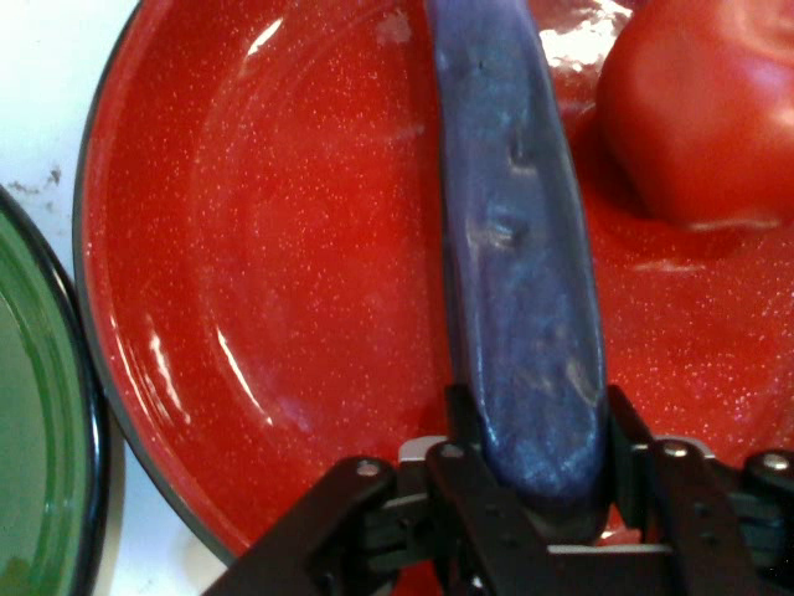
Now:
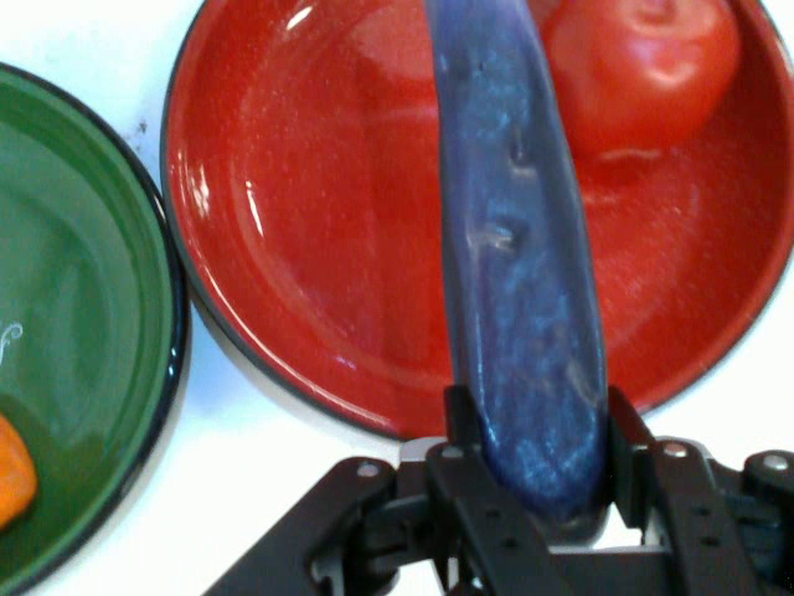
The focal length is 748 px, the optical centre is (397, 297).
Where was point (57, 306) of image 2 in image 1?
out of view
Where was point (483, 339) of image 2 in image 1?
moved
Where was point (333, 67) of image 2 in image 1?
[322, 91]
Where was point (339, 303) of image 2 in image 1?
[329, 422]
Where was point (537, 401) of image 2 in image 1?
moved
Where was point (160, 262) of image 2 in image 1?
[73, 378]
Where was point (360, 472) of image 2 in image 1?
on the gripper
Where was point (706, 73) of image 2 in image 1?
out of view
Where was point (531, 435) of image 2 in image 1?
moved
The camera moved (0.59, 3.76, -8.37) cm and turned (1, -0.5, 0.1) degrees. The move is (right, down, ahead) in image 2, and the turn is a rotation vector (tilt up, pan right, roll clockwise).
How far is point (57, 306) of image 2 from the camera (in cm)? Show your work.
In image 1: out of view, so can't triangulate
Estimated depth ≈ 30.2 cm
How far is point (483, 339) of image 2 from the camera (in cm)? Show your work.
In image 1: it moved, so can't triangulate
Estimated depth ≈ 16.8 cm
